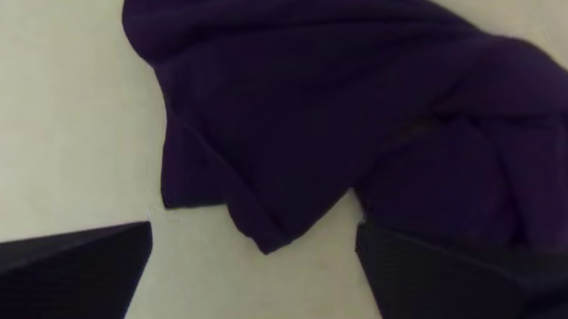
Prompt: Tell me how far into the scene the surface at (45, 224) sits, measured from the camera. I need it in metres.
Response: Roughly 0.212 metres.

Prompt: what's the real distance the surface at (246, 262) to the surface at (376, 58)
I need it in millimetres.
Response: About 163 millimetres.

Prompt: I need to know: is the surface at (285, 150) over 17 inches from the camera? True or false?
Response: false

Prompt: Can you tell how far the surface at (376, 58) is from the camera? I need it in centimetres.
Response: Close to 22.5 centimetres.

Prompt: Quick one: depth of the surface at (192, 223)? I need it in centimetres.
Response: Estimated at 22.8 centimetres.

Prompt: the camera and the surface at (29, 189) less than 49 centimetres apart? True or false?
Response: true

